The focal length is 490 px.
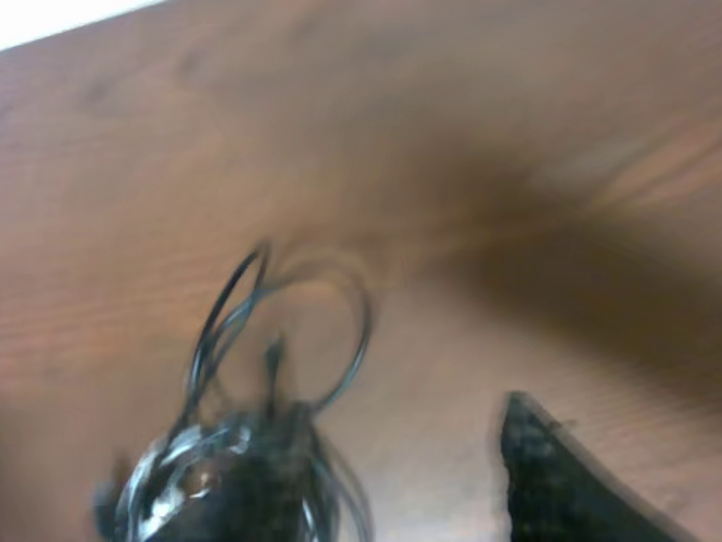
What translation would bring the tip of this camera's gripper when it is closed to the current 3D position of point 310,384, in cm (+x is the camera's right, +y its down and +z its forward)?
(-4.0, 4.3, 24.1)

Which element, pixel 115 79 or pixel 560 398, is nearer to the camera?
pixel 560 398

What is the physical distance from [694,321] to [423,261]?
18.2 centimetres

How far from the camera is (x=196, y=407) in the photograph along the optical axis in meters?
0.345

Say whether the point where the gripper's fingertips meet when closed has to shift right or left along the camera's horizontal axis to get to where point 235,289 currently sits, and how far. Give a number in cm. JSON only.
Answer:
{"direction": "left", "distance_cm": 9.9}

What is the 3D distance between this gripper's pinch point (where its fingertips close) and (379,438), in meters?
0.233

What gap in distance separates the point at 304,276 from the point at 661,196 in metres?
0.263

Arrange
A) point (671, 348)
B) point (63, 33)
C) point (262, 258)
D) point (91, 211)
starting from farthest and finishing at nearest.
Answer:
point (63, 33), point (91, 211), point (262, 258), point (671, 348)

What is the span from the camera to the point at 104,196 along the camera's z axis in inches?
16.59

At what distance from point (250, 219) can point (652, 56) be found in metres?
0.344

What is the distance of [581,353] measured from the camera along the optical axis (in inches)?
12.14

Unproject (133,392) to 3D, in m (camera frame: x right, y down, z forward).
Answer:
(-0.162, 0.086, 0.358)

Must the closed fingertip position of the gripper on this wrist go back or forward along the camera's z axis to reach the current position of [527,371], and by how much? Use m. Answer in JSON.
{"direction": "forward", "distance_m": 0.217}

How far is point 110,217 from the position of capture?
1.355ft

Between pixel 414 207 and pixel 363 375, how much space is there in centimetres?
12.9

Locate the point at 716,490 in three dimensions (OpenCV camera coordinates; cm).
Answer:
(20.7, 12.8, 26.9)

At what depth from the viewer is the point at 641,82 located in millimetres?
365

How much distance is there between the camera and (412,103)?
0.397m

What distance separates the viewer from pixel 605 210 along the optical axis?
1.104 feet

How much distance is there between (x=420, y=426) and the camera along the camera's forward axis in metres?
0.313

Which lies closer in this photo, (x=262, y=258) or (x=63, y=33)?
(x=262, y=258)

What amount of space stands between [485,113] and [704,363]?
0.236 meters

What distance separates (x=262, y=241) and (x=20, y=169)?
0.806 feet

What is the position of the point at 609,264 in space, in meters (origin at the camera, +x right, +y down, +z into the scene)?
(0.171, -0.005, 0.323)

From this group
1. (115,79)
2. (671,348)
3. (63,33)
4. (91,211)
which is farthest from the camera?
(63,33)

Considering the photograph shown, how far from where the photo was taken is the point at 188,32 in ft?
1.539

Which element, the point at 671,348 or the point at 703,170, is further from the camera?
the point at 703,170
